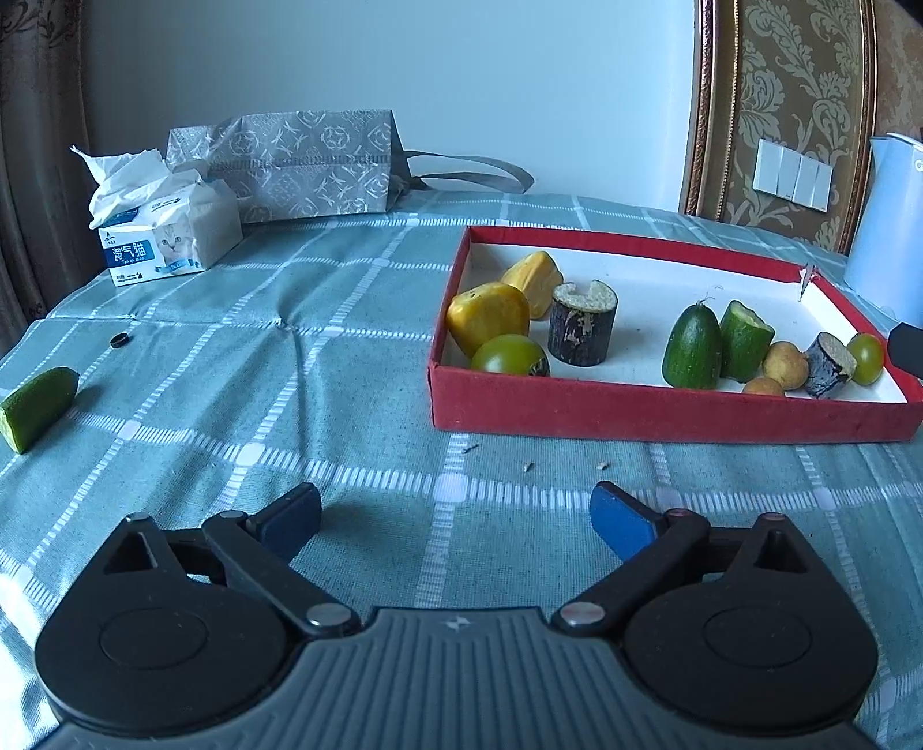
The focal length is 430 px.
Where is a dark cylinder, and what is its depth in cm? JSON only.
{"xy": [581, 316], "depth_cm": 20.5}
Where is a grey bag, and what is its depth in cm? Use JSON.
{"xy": [289, 165], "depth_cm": 40.9}
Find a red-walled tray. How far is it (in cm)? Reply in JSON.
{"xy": [620, 399], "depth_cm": 16.2}
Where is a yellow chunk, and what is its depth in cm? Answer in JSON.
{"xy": [495, 308], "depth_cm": 20.4}
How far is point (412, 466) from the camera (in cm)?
17.4
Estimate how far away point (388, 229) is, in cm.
40.7
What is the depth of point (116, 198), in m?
0.298
